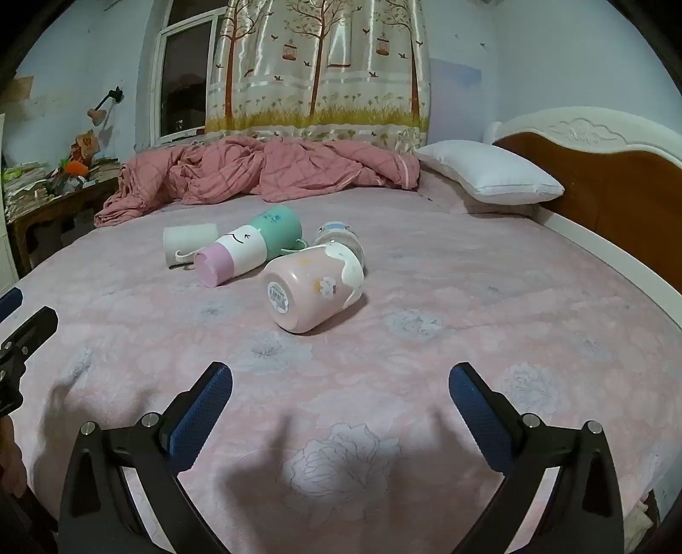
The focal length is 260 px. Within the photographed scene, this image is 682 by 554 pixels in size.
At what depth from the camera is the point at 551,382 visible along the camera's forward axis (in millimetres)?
187

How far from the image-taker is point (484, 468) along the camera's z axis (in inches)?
5.11

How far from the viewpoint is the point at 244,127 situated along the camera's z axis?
1.14 m

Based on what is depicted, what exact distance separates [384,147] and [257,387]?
133.1cm

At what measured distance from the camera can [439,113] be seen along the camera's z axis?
3.788ft

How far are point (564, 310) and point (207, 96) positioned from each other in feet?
5.66

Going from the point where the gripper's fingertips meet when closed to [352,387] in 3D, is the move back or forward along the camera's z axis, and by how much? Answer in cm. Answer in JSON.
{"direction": "forward", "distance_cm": 7.9}

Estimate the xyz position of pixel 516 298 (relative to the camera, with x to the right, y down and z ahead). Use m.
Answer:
(0.271, 0.016, 0.338)

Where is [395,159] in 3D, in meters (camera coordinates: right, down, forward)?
(0.257, -0.605, 1.106)

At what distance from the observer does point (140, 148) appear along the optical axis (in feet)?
3.97

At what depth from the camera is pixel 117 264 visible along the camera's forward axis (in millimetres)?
454

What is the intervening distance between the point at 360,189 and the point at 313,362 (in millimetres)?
1019

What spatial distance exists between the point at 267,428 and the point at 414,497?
4.50 inches

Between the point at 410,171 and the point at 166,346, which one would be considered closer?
the point at 166,346

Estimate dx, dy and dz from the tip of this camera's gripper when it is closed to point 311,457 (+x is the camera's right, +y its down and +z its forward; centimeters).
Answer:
(-2.1, 7.8, 2.0)

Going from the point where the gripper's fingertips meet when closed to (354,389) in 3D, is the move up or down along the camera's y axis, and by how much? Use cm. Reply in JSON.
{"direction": "down", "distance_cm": 4.8}

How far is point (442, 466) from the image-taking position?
0.14 m

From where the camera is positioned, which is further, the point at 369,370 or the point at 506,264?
the point at 506,264

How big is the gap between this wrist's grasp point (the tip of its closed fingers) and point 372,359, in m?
0.12

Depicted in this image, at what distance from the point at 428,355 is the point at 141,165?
1334 millimetres

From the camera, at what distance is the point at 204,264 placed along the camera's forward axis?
0.36 metres

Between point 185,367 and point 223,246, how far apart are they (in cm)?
21.3

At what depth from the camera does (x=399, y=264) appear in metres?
0.45

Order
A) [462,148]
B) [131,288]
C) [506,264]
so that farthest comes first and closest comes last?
1. [462,148]
2. [506,264]
3. [131,288]

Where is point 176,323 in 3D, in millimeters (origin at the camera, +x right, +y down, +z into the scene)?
(-209, 46, 286)

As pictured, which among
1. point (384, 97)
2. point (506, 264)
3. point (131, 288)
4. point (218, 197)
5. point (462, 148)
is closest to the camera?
point (131, 288)

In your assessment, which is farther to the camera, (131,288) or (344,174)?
(344,174)
